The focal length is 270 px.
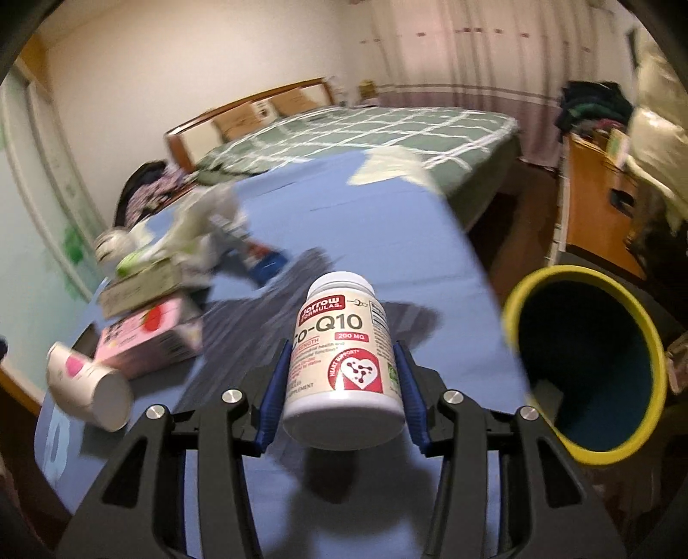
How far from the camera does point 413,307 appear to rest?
0.621 ft

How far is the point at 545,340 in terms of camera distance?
0.272 m

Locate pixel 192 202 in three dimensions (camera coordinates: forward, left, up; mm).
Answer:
(260, 171, 91)

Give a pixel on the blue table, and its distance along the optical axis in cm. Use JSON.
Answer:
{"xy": [387, 216], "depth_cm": 28.6}

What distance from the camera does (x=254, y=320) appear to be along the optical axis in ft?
0.697

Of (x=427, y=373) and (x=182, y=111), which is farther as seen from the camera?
(x=182, y=111)

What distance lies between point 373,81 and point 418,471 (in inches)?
146.76

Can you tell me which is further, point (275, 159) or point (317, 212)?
point (275, 159)

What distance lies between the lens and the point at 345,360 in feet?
0.291

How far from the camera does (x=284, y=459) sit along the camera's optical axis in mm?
127

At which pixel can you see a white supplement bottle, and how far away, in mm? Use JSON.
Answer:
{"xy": [345, 360], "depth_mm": 89}

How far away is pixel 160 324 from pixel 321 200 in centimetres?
25.1

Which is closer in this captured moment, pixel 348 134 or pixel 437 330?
pixel 437 330

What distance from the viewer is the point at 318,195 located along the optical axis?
35.3cm

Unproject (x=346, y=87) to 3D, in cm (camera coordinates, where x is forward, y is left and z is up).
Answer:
(273.5, -7.0, 248.3)

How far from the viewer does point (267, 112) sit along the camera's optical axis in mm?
2176

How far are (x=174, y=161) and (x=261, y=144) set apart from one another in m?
0.859

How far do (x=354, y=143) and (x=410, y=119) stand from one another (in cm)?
63.4

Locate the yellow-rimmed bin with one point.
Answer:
(588, 360)

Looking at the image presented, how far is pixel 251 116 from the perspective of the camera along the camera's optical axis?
6.594 ft
